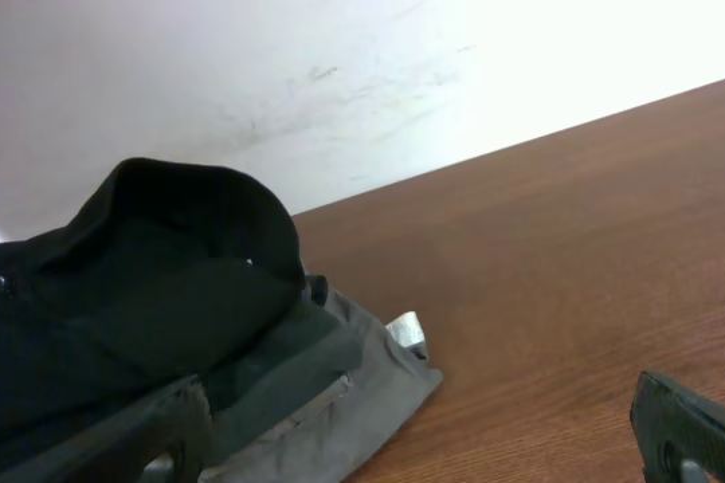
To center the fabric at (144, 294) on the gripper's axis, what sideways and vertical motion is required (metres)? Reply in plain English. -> In the gripper's frame, pointing the fingers straight at the fabric at (144, 294) calls for a shift of 0.140 m to the left and 0.047 m down.
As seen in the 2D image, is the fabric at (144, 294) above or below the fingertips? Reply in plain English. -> In the 2D image, the fabric at (144, 294) is above the fingertips.
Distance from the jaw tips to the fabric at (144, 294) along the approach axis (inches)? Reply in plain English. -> In the gripper's forward direction, the gap from the tips to the fabric at (144, 294) measures 4.4 in.
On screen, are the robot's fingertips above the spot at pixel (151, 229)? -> No.
